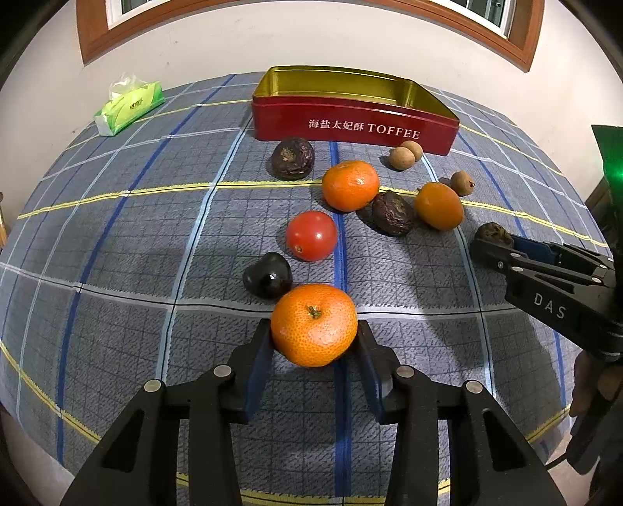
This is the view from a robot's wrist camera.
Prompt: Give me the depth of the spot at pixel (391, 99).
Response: Estimated at 32.5 cm.

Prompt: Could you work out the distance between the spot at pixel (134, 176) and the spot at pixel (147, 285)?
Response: Just about 15.7 cm.

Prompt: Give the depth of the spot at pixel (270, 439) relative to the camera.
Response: It's roughly 9.8 cm from the lens.

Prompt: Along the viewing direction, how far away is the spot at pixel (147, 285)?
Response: Around 13.9 cm.

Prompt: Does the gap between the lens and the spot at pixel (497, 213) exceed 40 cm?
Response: no

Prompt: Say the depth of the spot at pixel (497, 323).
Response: Approximately 13.3 cm.

